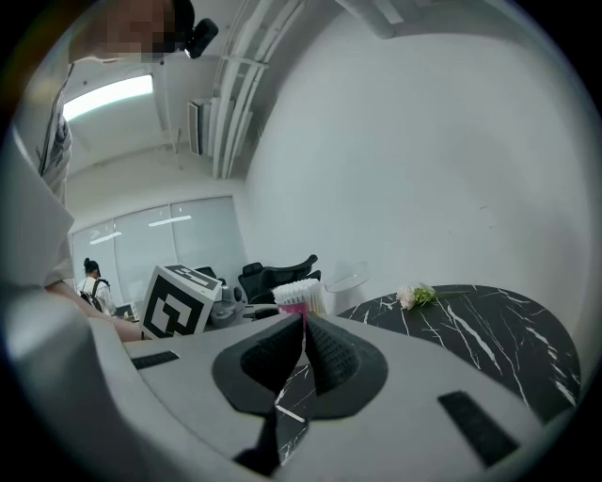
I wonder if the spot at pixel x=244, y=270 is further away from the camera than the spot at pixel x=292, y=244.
yes
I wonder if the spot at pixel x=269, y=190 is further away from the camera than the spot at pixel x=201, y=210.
no
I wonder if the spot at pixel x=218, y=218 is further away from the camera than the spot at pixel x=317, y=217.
yes
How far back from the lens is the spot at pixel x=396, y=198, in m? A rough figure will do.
0.6
